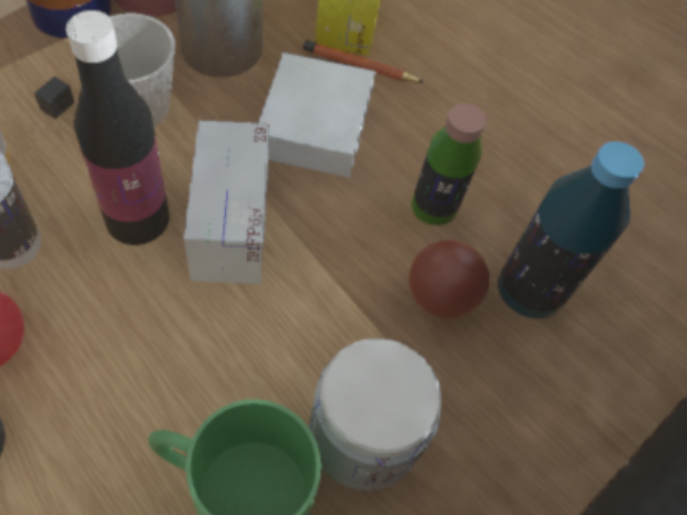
From where the picture was taken, the box at pixel (316,114) is about 27.9 in away.
Measured from the camera, the block at pixel (54,98) sits behind point (568,182) by 5.7 in.
The ball at pixel (448,279) lies at roughly 23.8 in from the camera.
The segment joining the ball at pixel (448,279) and the box at pixel (316,114) has a length of 8.6 in.
Relative to the camera, point (467,283) sits at a depth of 23.9 in.
Checking point (142,39) against point (208,252), the one with less depth is point (208,252).
